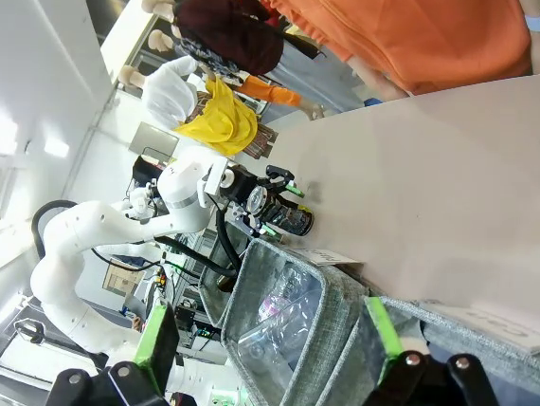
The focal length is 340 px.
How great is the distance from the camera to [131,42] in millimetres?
4732

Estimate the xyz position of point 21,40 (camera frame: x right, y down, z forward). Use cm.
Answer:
(-187.5, -127.5, 192.0)

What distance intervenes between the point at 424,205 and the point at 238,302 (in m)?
0.393

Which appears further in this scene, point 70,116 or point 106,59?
point 106,59

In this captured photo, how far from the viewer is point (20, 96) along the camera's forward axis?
228.0cm

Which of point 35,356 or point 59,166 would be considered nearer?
point 35,356

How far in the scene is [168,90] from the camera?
89.69 inches

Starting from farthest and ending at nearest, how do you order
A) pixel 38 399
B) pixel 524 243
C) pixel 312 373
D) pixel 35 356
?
1. pixel 35 356
2. pixel 38 399
3. pixel 312 373
4. pixel 524 243

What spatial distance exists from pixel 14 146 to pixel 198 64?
1.902m

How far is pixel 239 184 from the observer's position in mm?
700

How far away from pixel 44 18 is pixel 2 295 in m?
2.949

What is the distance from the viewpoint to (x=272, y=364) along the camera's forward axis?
568mm

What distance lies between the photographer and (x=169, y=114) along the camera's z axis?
2.380 meters

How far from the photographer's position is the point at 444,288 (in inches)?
13.79

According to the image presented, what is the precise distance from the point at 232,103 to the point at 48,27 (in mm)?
1798

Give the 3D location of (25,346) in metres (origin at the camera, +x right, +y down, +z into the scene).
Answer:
(-2.249, 1.298, 2.386)

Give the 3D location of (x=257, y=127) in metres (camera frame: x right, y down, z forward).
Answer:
(-0.098, -0.591, 2.653)

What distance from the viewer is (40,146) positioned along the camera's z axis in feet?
10.187

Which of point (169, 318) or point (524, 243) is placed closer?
point (169, 318)

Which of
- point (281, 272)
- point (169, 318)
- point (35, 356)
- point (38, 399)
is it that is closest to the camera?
point (169, 318)

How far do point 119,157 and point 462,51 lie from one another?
555.9cm

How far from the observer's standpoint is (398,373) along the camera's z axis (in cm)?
9.0

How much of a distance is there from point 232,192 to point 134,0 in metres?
5.440
